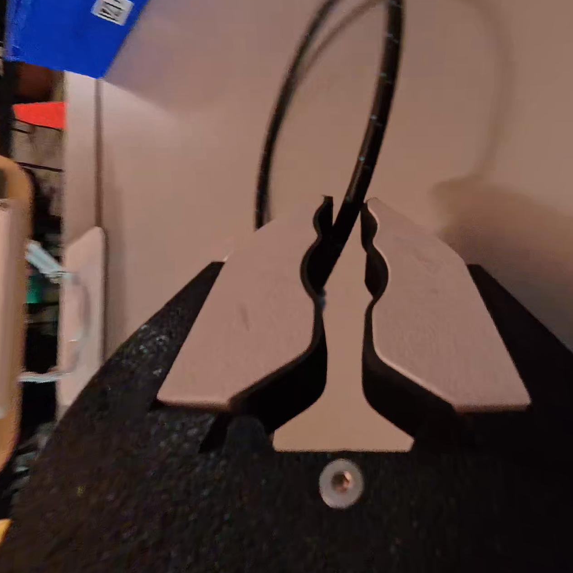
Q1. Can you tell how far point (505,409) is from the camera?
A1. 6.1 centimeters

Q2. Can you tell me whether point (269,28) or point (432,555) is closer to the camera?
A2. Point (432,555)

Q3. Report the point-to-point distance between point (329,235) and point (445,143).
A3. 8.7 centimeters

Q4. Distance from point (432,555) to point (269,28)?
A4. 31.5 centimeters

